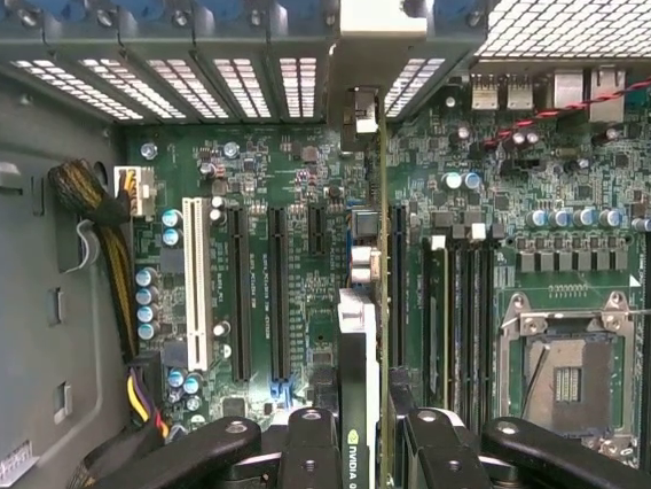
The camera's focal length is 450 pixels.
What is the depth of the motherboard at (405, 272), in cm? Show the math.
True size ≈ 27.7 cm
Opposite edges: (137, 266), (648, 278)
Size in the image = √((648 − 137)² + (278 − 266)²) = 511 px
Distance from the camera = focal length × true size / size in the image = 450 × 27.7 / 511 = 24.4 cm
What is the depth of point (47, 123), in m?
0.171
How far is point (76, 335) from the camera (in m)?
0.190
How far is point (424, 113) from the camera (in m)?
0.237
